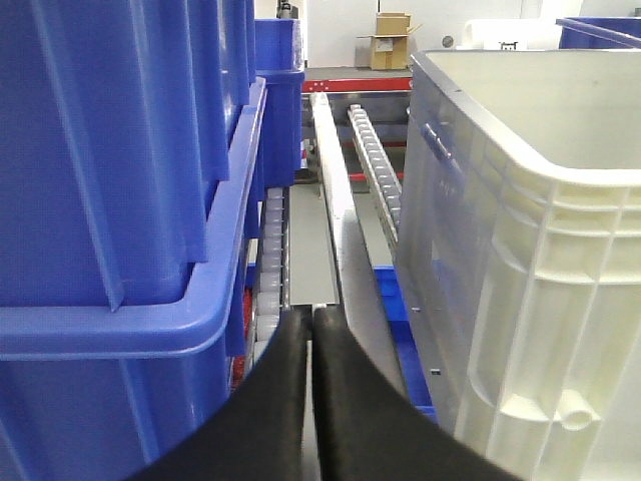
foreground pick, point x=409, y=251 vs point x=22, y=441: point x=22, y=441
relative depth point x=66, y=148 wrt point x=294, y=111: -51.6 cm
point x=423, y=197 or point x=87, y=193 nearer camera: point x=87, y=193
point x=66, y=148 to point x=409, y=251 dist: 36.9 cm
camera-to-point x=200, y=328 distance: 20.0 cm
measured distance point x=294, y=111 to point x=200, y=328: 53.1 cm
